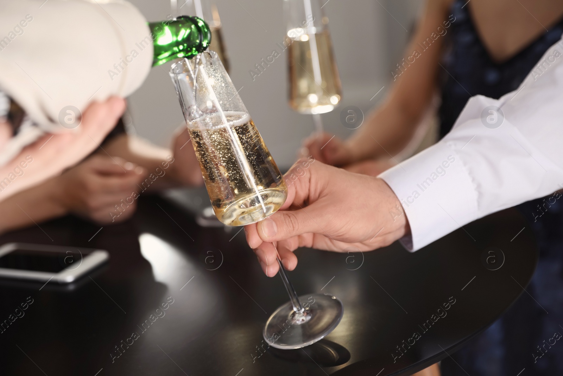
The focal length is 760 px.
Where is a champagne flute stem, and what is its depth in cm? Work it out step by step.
Pixel: (290, 289)
Edges: (276, 257), (300, 313)
Apparent size = √((300 − 276)² + (313 − 257)²) = 61 px
Actual size ≈ 4.6 cm
Distance = focal length × actual size ÷ apparent size = 760 × 4.6 ÷ 61 = 57.3 cm
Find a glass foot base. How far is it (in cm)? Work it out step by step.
Pixel: (304, 324)
Edges: (264, 339), (342, 305)
Apparent size = √((342 − 264)² + (339 − 305)²) = 85 px
Actual size ≈ 6.4 cm
Distance = focal length × actual size ÷ apparent size = 760 × 6.4 ÷ 85 = 57.2 cm
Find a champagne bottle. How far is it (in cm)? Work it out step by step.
Pixel: (179, 38)
Edges: (153, 45), (210, 30)
Apparent size = √((210 − 153)² + (45 − 30)²) = 59 px
Actual size ≈ 4.5 cm
Distance = focal length × actual size ÷ apparent size = 760 × 4.5 ÷ 59 = 58.0 cm
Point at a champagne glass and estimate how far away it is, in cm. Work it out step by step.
Pixel: (244, 184)
Edges: (190, 60), (312, 342)
Apparent size = √((312 − 190)² + (342 − 60)²) = 307 px
Actual size ≈ 21.8 cm
Distance = focal length × actual size ÷ apparent size = 760 × 21.8 ÷ 307 = 54.0 cm
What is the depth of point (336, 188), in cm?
59.1
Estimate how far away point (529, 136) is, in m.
0.606
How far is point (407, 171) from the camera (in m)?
0.620
